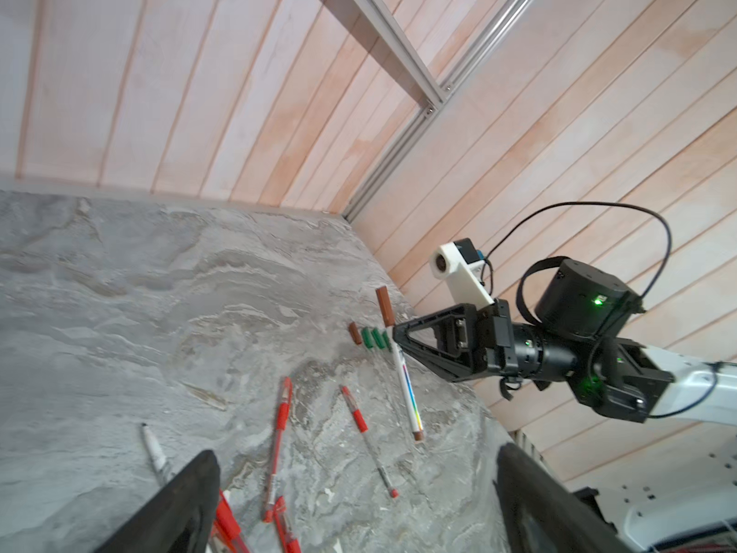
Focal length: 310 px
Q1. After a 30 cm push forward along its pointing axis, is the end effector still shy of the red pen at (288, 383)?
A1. No.

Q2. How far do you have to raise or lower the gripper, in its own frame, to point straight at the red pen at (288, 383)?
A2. Down by 0.194 m.

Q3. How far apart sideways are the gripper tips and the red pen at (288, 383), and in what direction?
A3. Left by 0.088 m.

